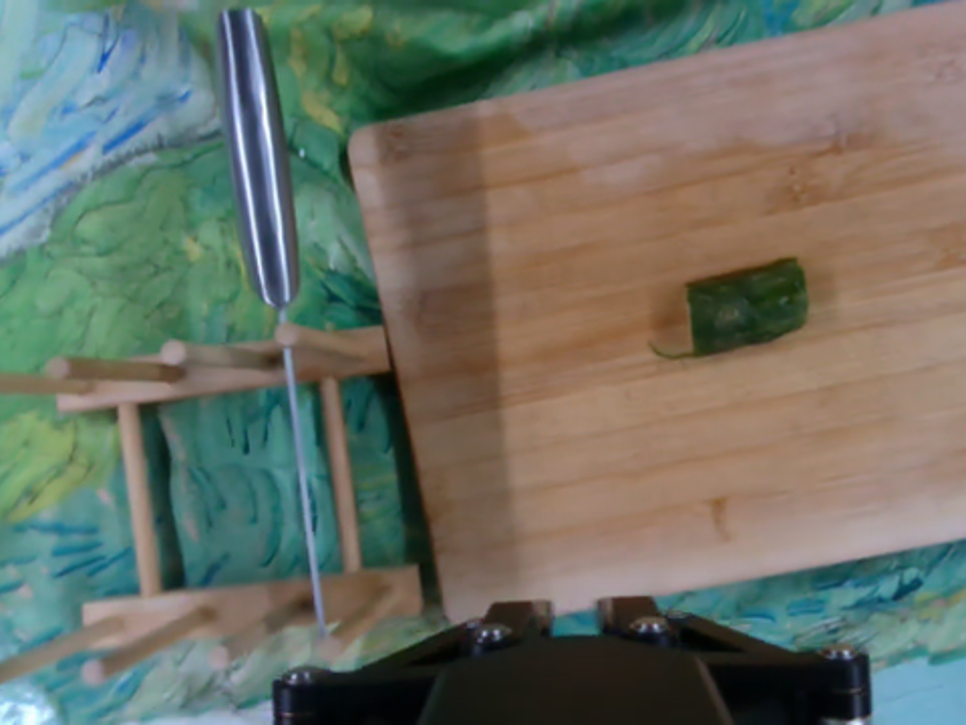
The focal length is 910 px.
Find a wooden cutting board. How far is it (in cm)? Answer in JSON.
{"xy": [882, 148], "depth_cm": 40.7}
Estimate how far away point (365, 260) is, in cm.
43.5
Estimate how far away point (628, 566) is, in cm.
41.1
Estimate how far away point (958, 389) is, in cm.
40.6
